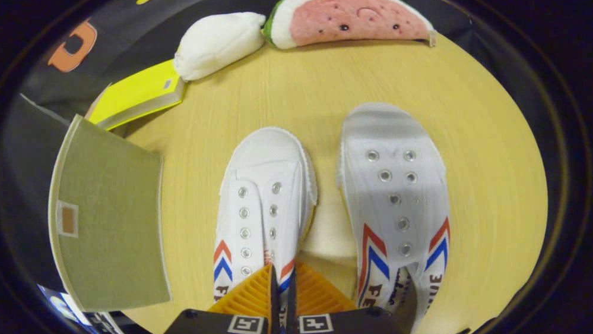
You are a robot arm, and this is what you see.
**Question:** Could you estimate how far the yellow booklet near <139, 93> is from the camera?
A. 26.4 centimetres
B. 44.7 centimetres
**Answer:** A

**Question:** How much farther than point <318, 280> is point <316, 249> from the camera?
A. 2.4 centimetres
B. 5.1 centimetres
**Answer:** B

**Question:** What distance separates point <348, 102> from the camera?
A. 12.6 centimetres
B. 59.0 centimetres
C. 35.2 centimetres
D. 21.0 centimetres
**Answer:** D

**Question:** distance camera point <215, 203>
A. 19.6 centimetres
B. 41.4 centimetres
**Answer:** A

**Question:** Camera-to-point <350, 73> range?
A. 57.4 centimetres
B. 36.4 centimetres
C. 23.1 centimetres
**Answer:** C

